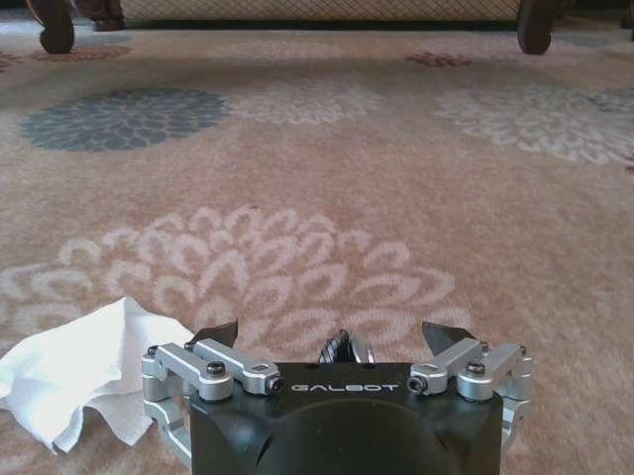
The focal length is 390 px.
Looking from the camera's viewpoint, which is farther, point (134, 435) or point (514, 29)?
point (514, 29)

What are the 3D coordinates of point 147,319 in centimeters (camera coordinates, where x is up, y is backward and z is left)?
(-6.0, -29.1, 12.4)

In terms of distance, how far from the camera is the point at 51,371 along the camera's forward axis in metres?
0.244

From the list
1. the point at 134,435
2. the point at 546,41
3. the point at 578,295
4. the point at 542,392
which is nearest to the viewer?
the point at 134,435

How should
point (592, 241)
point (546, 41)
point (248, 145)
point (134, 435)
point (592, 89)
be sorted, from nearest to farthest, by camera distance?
point (134, 435)
point (592, 241)
point (248, 145)
point (592, 89)
point (546, 41)

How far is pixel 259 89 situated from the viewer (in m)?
0.856

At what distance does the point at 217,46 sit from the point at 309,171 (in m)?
1.020

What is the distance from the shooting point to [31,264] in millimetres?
363

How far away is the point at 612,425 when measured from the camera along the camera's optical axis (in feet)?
0.772

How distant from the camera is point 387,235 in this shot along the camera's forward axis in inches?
15.76

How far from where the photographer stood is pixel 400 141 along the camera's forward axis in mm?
606

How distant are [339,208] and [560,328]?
0.242 m

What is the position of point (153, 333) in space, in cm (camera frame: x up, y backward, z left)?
(-6.9, -28.0, 11.5)

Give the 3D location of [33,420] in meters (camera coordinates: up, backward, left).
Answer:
(-0.106, -0.224, 0.163)

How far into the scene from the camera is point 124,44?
1344mm

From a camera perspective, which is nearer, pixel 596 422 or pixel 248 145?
pixel 596 422

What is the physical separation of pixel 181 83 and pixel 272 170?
20.85 inches

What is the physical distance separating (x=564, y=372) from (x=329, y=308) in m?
0.172

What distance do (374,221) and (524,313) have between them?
6.72 inches

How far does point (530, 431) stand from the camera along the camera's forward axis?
9.14 inches

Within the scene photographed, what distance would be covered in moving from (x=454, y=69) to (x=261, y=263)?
0.904m

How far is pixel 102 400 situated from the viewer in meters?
0.227

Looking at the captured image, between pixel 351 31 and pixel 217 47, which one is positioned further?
pixel 351 31
